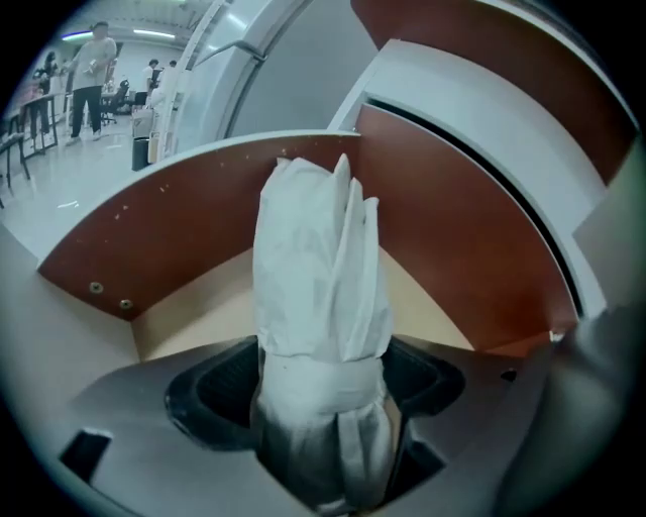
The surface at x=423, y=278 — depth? About 17.4 cm.
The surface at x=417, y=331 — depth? About 15.2 cm.
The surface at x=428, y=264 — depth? About 16.2 cm.
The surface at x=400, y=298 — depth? About 16.9 cm.
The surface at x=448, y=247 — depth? About 13.8 cm.
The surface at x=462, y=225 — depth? About 11.8 cm.
